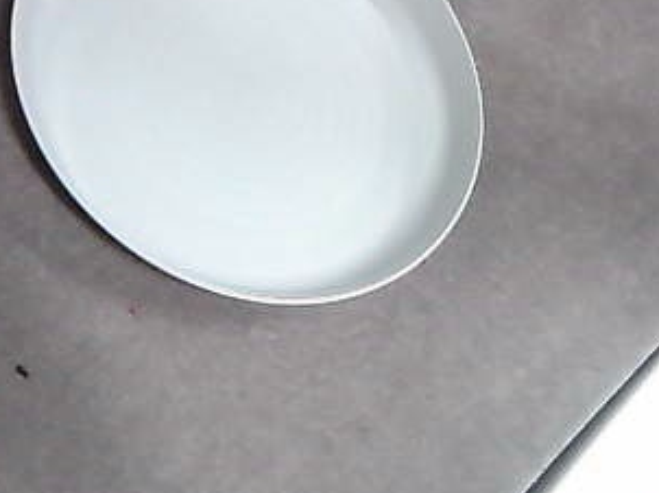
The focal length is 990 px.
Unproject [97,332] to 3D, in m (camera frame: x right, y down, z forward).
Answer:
(-0.081, 0.030, 0.341)

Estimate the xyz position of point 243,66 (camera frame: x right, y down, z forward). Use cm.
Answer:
(-3.4, -7.1, 39.9)

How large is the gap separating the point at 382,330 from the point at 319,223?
4.8 cm

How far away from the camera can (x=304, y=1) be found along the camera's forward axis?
421mm

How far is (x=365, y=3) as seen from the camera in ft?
1.416

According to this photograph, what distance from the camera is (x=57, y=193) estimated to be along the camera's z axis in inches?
13.94

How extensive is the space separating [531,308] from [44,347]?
198 mm

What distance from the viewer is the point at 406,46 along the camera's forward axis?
430mm

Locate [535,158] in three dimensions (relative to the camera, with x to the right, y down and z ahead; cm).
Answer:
(9.0, -3.9, 44.2)

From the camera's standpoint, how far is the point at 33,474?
0.317 m

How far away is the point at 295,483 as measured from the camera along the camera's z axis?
348 mm

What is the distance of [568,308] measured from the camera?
0.420m

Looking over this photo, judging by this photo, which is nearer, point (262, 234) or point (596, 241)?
point (262, 234)

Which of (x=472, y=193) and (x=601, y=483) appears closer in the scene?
(x=601, y=483)

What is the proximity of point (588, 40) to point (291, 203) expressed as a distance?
18.4cm

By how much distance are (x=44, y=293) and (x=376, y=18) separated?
187 mm

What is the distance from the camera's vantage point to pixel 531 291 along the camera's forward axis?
416 millimetres

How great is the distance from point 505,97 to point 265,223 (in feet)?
0.448

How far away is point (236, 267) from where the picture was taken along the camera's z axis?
366 millimetres

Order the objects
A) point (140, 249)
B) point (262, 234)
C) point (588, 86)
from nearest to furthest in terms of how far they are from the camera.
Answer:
point (140, 249), point (262, 234), point (588, 86)

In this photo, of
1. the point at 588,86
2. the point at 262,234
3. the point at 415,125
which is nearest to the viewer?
the point at 262,234

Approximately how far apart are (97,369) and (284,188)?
0.103 m

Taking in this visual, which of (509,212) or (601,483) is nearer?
(601,483)
